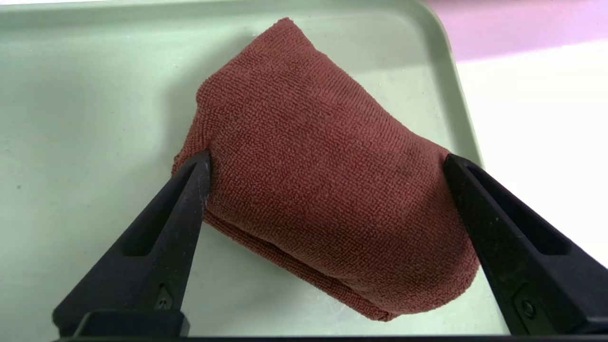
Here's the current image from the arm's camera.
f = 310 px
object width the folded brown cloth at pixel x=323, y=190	0.079m.
